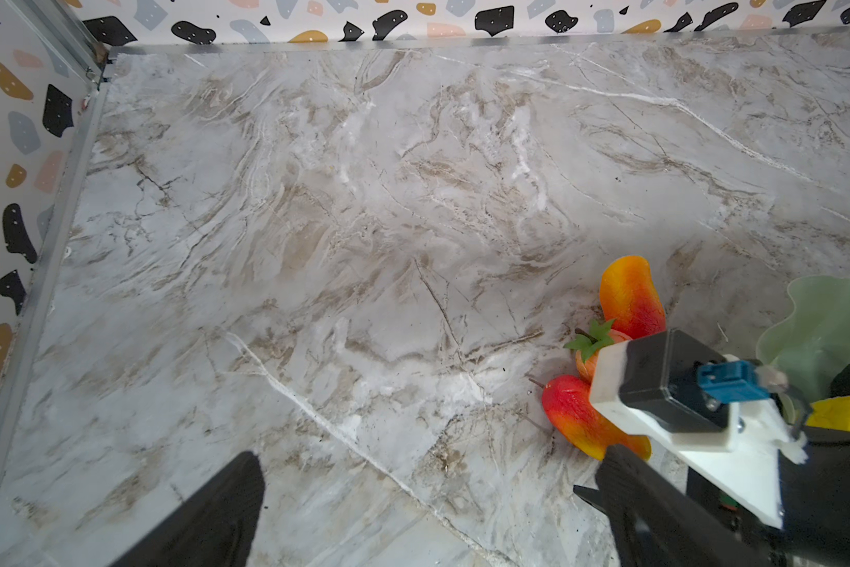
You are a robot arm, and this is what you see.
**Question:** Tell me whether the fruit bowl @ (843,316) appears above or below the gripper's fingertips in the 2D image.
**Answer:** above

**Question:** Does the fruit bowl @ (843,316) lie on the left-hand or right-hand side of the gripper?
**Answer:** right

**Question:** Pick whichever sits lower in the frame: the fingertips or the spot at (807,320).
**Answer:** the fingertips

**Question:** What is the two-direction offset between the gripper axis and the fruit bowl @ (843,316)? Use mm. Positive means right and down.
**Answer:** 372, 86

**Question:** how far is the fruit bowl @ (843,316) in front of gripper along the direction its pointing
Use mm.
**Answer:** 193

